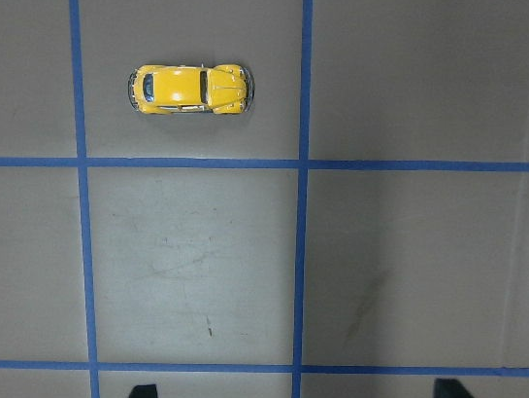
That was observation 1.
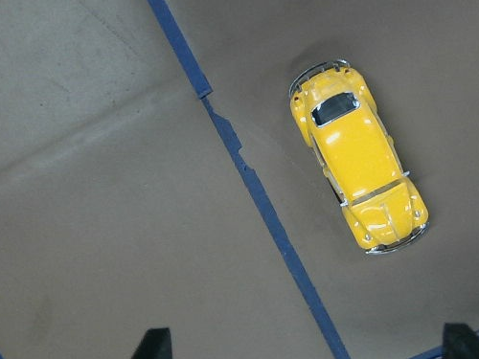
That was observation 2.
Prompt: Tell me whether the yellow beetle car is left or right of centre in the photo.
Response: Right.

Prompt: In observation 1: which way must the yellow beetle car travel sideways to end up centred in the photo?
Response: Right.

